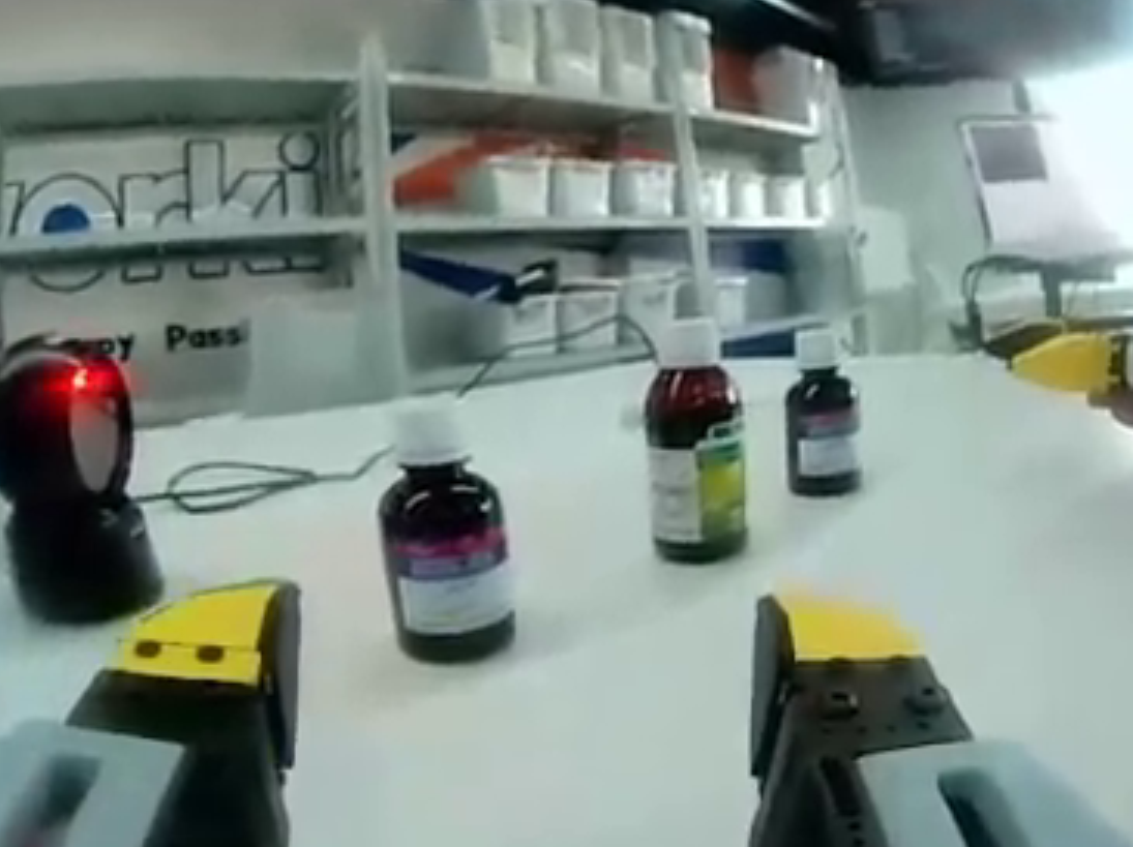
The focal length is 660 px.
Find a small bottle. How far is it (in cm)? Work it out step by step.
Location: (445, 550)
Opposite edges: (384, 539), (503, 522)
Apparent size = √((503 - 384)² + (539 - 522)²) = 120 px
Physical size ≈ 4.3 cm
Distance = focal length · physical size / apparent size = 660 · 4.3 / 120 = 23.6 cm
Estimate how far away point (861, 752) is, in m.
0.059
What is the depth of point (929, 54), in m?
0.908
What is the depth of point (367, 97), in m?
2.176
